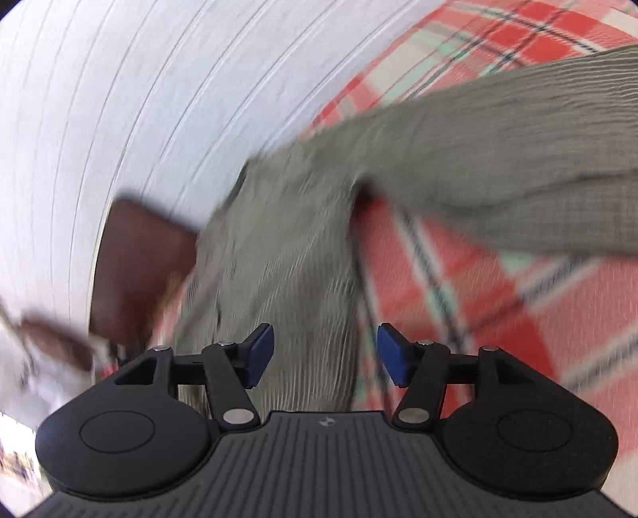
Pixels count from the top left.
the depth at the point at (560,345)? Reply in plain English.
The point at (560,345) sits about 3.4 in away.
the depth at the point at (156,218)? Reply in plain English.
The point at (156,218) sits about 20.0 in away.
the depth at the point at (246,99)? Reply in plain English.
The point at (246,99) sits about 15.1 in away.
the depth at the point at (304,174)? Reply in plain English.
The point at (304,174) sits about 11.2 in away.
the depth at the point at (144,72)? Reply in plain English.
The point at (144,72) sits about 12.8 in away.
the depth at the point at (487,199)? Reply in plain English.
The point at (487,199) sits about 5.4 in away.
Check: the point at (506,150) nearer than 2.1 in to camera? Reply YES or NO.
NO
